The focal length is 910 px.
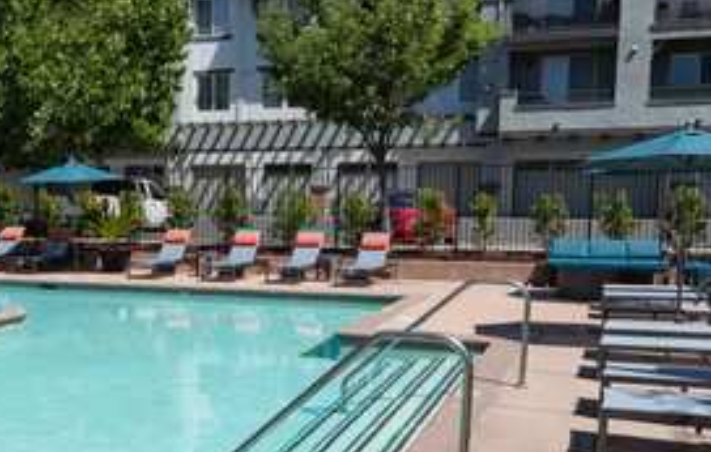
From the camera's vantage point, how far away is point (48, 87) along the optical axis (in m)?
23.8

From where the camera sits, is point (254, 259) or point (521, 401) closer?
point (521, 401)

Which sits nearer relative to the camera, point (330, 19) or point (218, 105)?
point (330, 19)

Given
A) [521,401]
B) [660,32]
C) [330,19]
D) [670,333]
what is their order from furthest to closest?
[660,32] > [330,19] > [670,333] > [521,401]

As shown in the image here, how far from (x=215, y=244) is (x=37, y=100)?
250 inches

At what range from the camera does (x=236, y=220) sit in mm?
21885

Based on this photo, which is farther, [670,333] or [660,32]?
[660,32]

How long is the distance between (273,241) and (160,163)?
18360 millimetres

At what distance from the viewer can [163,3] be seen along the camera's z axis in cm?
2783

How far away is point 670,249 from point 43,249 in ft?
45.1

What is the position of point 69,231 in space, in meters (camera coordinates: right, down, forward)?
(-7.06, 0.11, 21.85)

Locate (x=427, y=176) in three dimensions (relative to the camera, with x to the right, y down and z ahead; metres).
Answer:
(2.74, -1.90, 37.96)

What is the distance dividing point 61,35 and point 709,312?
60.0ft

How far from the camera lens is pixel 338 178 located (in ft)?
117

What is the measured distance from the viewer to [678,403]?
6.45 metres

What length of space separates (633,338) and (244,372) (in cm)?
450

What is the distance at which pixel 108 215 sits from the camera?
21.6m

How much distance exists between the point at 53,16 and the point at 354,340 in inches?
680

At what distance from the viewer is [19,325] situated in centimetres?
1389

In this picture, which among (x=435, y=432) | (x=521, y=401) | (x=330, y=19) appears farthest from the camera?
(x=330, y=19)

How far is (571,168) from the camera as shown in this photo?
3504 centimetres

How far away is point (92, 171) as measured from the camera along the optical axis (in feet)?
66.8

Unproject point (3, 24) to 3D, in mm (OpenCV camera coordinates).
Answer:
(-9204, -5255, 23526)
